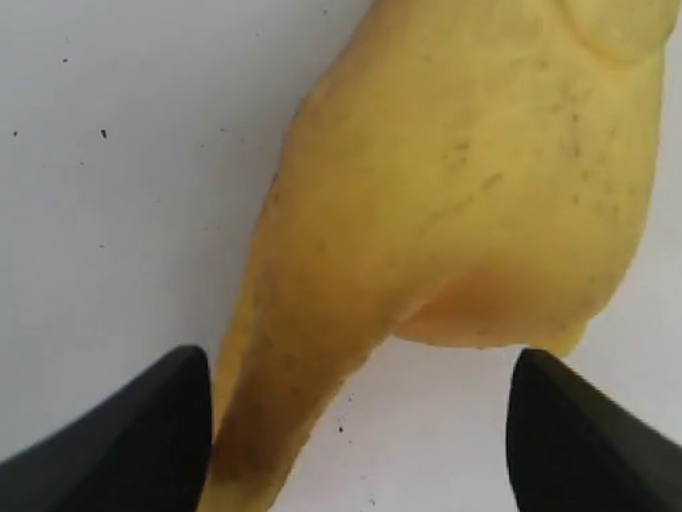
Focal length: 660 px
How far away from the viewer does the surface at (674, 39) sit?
about 17.2 centimeters

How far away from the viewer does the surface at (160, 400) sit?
about 9.4 centimeters

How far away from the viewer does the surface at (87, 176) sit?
about 22.9 centimeters

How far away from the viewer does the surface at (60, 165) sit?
about 23.3 centimeters

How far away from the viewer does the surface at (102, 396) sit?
about 23.2 centimeters

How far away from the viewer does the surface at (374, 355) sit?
about 20.6 centimeters

